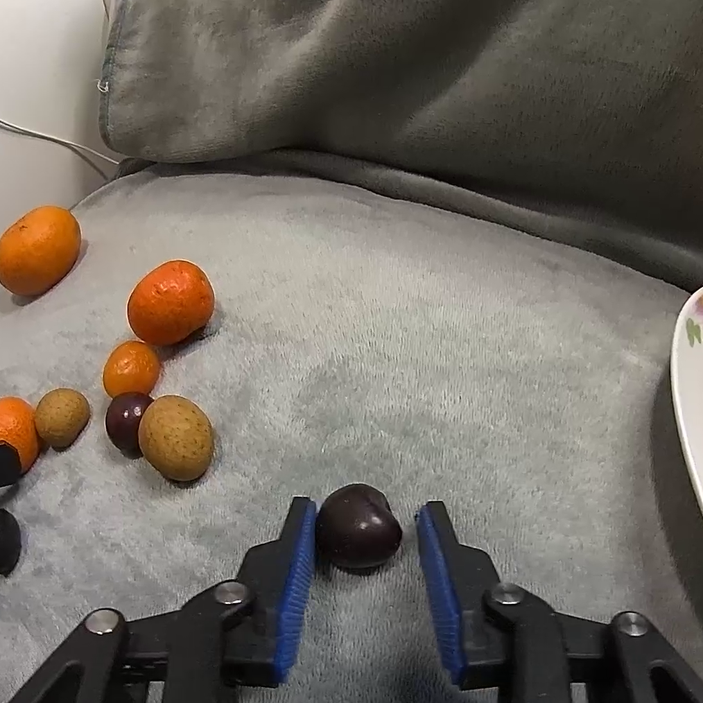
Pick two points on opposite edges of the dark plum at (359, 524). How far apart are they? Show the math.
Physical span: about 2.7 cm
Edges: (359, 483), (359, 575)
Span in the image = 575 - 483 = 92 px
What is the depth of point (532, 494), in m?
0.13
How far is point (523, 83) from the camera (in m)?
0.15
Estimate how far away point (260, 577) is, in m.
0.09
